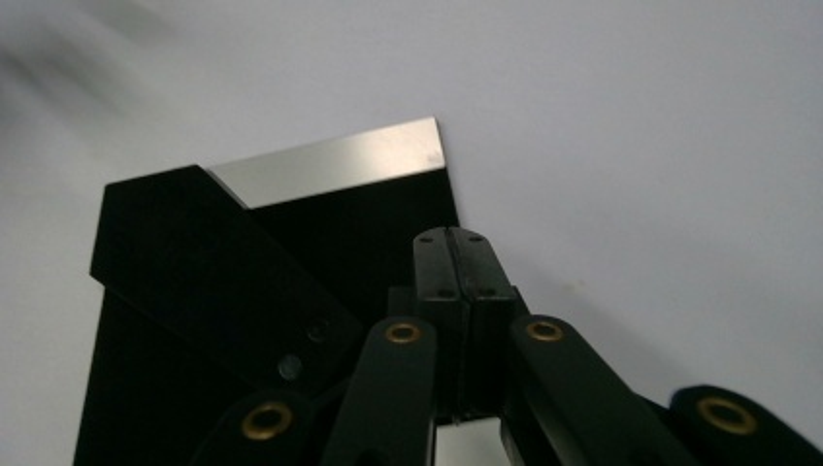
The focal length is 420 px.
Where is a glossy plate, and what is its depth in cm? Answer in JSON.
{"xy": [330, 162], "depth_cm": 19.7}
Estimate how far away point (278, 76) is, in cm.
22.8
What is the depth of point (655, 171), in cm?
17.3
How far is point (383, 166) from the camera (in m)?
0.190
